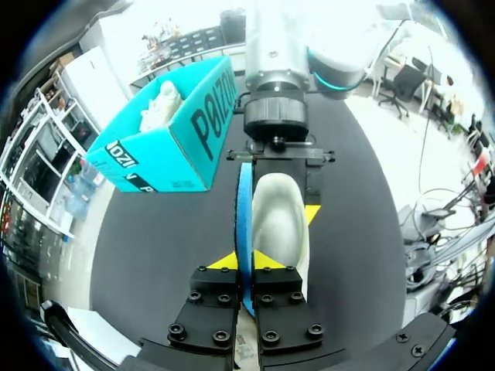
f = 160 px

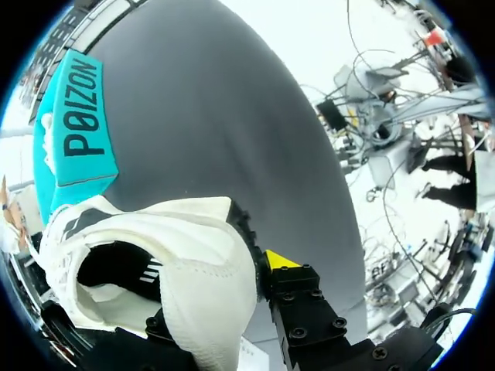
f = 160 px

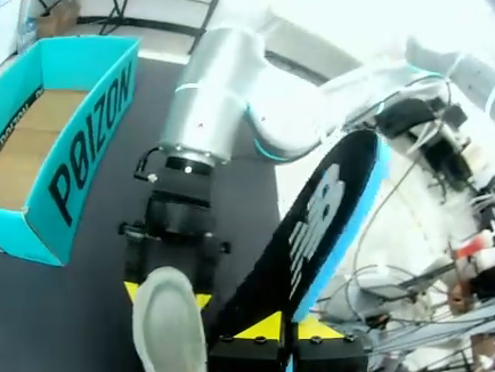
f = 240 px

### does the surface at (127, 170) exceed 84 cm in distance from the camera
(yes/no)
No.

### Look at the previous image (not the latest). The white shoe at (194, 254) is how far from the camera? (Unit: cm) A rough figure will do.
It's 6 cm away.

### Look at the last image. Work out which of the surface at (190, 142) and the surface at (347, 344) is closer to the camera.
Closer: the surface at (347, 344)

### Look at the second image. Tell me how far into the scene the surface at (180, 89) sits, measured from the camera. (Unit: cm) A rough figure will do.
Around 23 cm.

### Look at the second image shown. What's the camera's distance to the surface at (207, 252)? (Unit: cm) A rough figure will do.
The surface at (207, 252) sits about 7 cm away.

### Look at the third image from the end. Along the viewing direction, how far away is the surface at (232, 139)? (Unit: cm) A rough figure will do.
It's 38 cm away.

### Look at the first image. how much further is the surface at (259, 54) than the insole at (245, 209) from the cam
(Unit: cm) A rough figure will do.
By about 7 cm.

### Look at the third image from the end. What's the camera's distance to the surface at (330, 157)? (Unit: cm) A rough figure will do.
The camera is 19 cm from the surface at (330, 157).

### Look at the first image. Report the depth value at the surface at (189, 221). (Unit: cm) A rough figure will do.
The camera is 28 cm from the surface at (189, 221).

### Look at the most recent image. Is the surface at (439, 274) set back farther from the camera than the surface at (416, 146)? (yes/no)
No.

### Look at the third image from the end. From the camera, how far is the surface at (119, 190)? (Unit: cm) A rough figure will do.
It's about 36 cm away.

